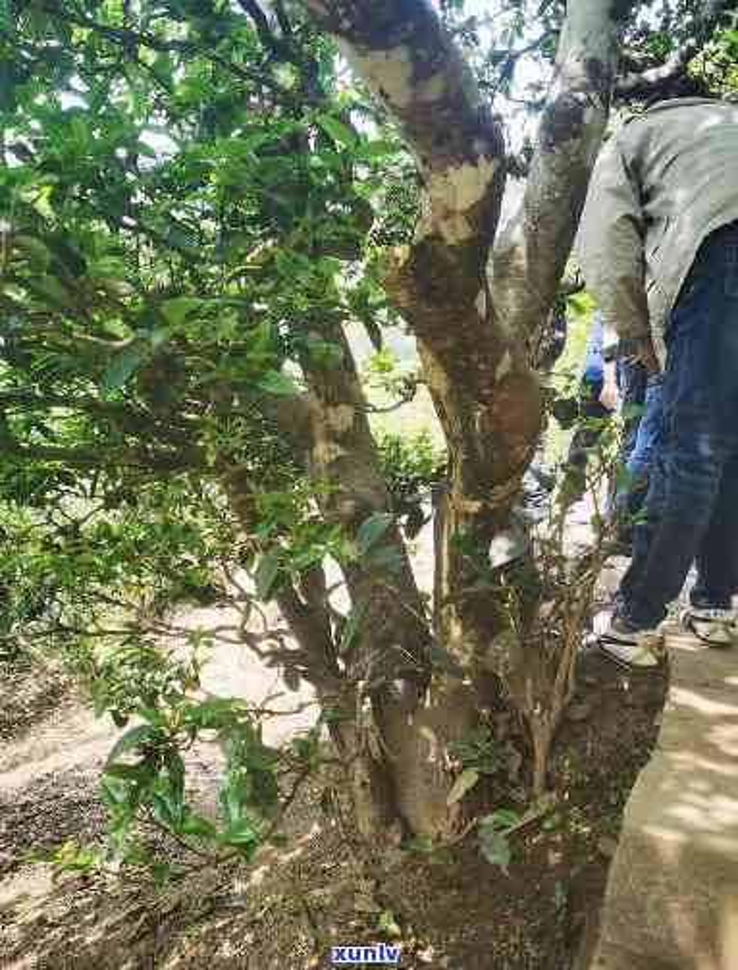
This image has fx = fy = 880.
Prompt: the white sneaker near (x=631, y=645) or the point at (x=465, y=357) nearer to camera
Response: the point at (x=465, y=357)

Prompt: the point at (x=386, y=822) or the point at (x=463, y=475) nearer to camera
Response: the point at (x=463, y=475)

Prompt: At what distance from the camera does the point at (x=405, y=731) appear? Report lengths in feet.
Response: about 9.2 ft

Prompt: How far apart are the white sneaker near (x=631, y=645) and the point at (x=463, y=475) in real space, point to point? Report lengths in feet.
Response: about 3.4 ft

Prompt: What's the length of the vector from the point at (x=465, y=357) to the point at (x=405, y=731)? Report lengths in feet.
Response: about 4.1 ft

